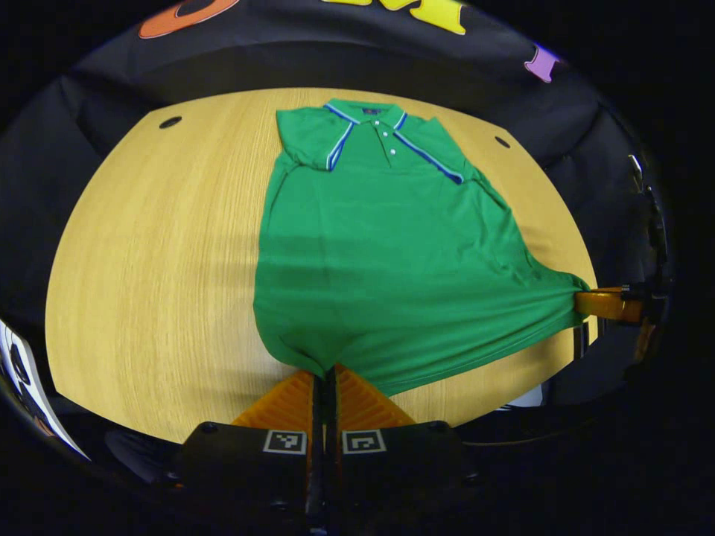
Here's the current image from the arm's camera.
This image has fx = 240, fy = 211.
Roughly how much farther back than point (337, 388) is point (478, 371)?
a) 0.046 m b) 0.077 m c) 0.129 m
b

Roughly how much farther back than point (369, 345) is point (364, 275)?
a) 0.054 m b) 0.099 m c) 0.182 m d) 0.029 m
d

distance point (337, 388) and point (478, 371)
a) 0.108 m b) 0.154 m
b

Estimate the real-world distance between point (468, 416) and point (471, 388).
a) 0.064 m b) 0.034 m
b

